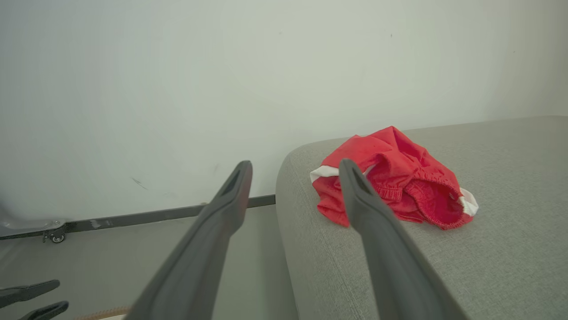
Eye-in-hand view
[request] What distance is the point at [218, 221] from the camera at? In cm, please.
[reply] 7.6
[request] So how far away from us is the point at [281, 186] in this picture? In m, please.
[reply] 0.543
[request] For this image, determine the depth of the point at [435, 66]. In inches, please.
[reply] 29.7
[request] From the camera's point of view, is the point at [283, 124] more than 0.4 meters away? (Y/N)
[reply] Y
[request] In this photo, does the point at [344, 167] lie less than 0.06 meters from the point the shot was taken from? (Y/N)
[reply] N
